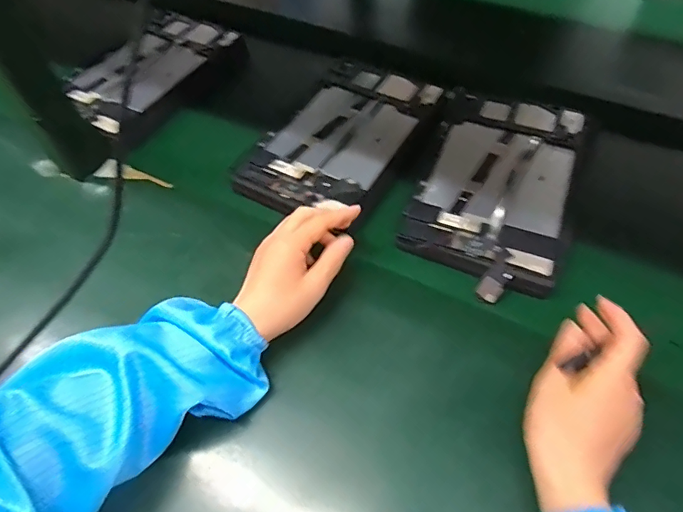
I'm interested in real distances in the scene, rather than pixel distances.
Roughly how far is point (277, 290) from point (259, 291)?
0.015 m

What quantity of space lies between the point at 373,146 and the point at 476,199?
13.1 centimetres

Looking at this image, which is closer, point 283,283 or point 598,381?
point 598,381

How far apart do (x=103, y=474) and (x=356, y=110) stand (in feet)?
1.434

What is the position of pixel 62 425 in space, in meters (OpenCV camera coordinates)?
(-0.186, 0.113, 0.329)

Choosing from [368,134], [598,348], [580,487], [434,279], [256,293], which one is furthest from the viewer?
[368,134]

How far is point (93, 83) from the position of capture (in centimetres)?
63.3

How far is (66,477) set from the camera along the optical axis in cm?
32.0

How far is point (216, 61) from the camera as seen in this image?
25.62 inches

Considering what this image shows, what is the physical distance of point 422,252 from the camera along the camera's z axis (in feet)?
1.516

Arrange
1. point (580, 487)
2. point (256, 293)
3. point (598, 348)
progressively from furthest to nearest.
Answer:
point (256, 293), point (598, 348), point (580, 487)

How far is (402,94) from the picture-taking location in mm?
589

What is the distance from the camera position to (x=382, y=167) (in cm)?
51.8

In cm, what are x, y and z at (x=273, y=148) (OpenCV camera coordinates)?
(-7.5, -11.9, 53.7)

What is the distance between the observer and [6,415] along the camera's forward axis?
32.6cm

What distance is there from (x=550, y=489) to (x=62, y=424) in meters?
0.328

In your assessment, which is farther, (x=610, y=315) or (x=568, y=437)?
(x=610, y=315)

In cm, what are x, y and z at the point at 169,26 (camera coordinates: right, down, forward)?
(-24.0, -32.3, 68.6)

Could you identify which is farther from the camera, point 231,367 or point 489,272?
point 489,272

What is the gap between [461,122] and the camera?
0.547 metres

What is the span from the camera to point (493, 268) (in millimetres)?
438

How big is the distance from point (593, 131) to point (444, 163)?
181 millimetres

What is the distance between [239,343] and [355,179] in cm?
21.5
